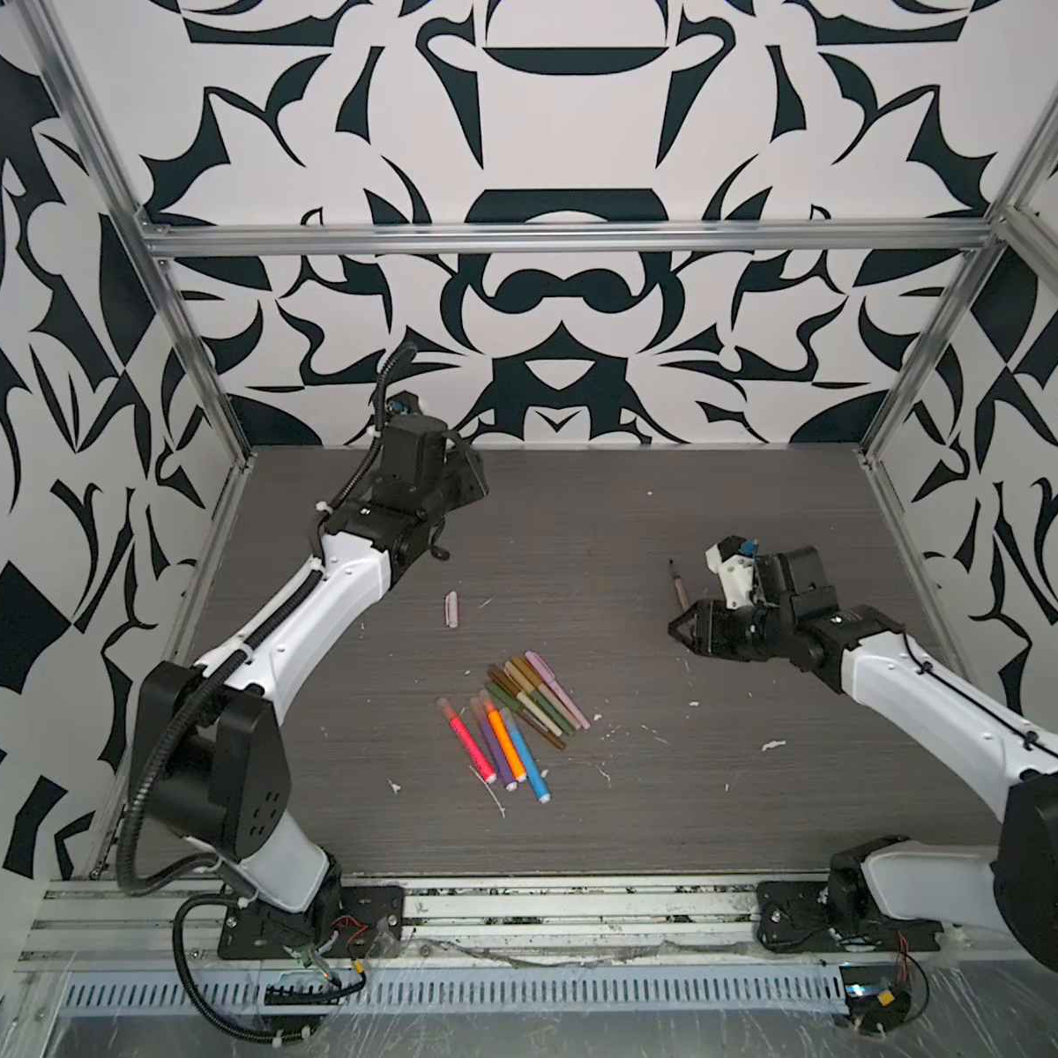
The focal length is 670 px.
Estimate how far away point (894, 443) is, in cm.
122.4
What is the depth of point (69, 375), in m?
0.826
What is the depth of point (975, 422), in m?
1.001
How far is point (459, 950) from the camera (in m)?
0.736
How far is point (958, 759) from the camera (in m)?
0.504
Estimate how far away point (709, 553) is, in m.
0.837
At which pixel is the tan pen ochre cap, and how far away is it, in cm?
(515, 659), 95.5 cm
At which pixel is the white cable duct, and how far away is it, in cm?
(540, 987), 71.3 cm
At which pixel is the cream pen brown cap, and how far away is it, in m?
(495, 672), 0.943 m
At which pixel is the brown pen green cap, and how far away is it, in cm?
(508, 702), 91.5 cm
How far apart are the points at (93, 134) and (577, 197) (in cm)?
61.6
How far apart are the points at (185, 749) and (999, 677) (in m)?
1.032
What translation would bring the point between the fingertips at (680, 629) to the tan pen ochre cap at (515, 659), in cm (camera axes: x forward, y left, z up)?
8.5, 21.7, -5.6
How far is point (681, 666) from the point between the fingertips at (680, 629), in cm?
11.3
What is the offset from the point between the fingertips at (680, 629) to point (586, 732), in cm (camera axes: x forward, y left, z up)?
2.4, 12.0, -14.1
